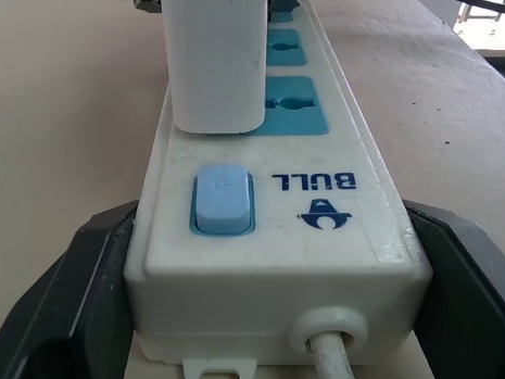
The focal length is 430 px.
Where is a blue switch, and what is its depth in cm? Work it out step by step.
Location: (221, 201)
Edge pixels: (193, 200), (252, 200)
Size in the image = 252 - 193 = 59 px
Real size ≈ 1.2 cm
Distance = focal length * real size / size in the image = 430 * 1.2 / 59 = 8.7 cm
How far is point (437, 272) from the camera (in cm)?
7.7
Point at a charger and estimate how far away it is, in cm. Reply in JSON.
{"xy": [210, 24], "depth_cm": 8.7}
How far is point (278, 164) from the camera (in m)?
0.10
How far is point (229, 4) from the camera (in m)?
0.09
